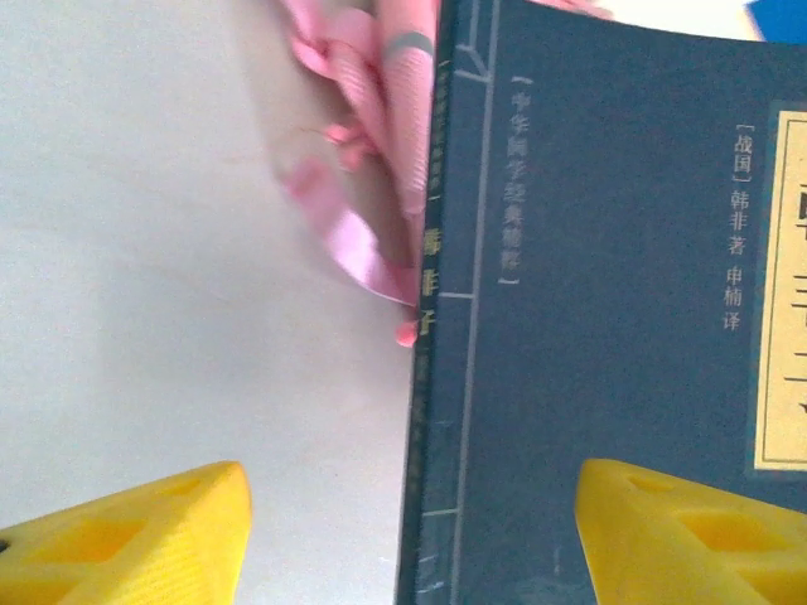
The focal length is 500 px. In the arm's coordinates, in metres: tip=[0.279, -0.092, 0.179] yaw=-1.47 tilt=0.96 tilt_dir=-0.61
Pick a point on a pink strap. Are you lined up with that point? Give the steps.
Pink strap: at (359, 240)
Where the gripper would land if lowered vertically: (155, 438)
Gap right in the image ≈ 0.098 m
Gap up in the image ≈ 0.108 m
Image right, in the arm's axes = (cos(yaw), sin(yaw)) = (cos(-1.47), sin(-1.47)) = (0.101, -0.995)
Image up, in the arm's axes = (-sin(yaw), cos(yaw)) = (0.995, 0.101)
Move = gap right × image right + gap up × image up = 0.098 × (0.101, -0.995) + 0.108 × (0.995, 0.101) = (0.117, -0.087) m
Target = tip + move = (0.279, -0.092) + (0.117, -0.087) = (0.396, -0.179) m
Distance to move = √(0.117² + (-0.087)²) = 0.146 m
Lined up (within 0.02 m)? 0.146 ≥ 0.02, so no
